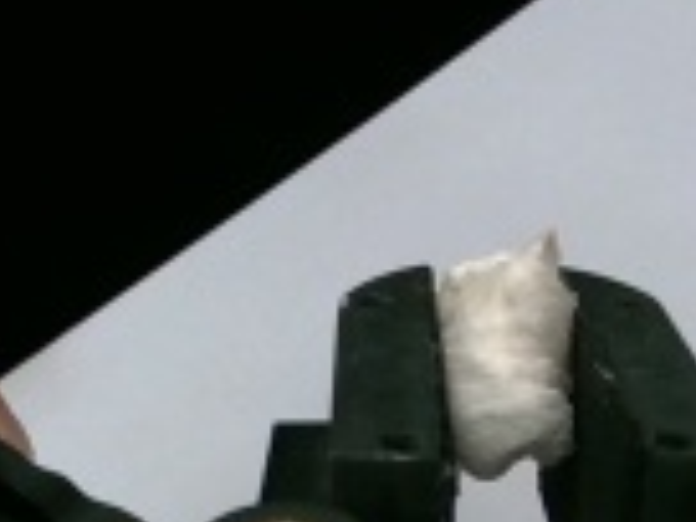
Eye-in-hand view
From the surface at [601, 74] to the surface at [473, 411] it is 36 centimeters.
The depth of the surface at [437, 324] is 11 centimeters.
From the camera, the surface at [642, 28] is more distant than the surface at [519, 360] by 34 centimeters.
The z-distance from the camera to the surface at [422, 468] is 8 centimeters.
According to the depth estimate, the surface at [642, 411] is 8 centimeters from the camera.
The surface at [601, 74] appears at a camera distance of 43 centimeters.
